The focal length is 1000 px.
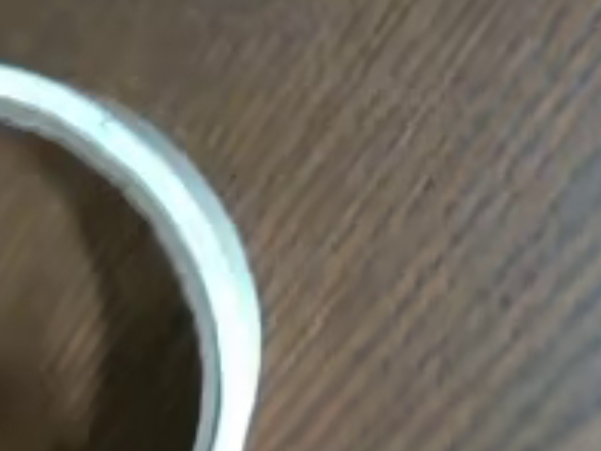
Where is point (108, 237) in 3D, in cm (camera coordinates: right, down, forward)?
(-3.2, 0.2, 16.4)

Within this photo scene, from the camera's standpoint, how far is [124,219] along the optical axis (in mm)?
163

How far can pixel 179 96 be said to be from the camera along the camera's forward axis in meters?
0.162

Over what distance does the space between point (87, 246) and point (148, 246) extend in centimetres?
1.0

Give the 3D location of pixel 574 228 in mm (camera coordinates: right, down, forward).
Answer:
(43, 1, 162)

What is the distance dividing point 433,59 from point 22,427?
0.301 ft

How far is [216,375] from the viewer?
0.465ft

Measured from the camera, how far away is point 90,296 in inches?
6.50

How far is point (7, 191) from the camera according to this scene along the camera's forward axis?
0.164m

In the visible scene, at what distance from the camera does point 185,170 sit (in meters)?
0.160

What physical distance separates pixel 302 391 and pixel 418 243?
0.101 feet

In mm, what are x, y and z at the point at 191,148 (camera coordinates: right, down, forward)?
(-18, -12, 163)

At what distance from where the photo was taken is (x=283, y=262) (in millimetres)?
164

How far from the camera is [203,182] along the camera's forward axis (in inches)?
6.40

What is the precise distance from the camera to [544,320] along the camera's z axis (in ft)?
0.536

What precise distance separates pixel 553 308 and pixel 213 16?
7.2 cm
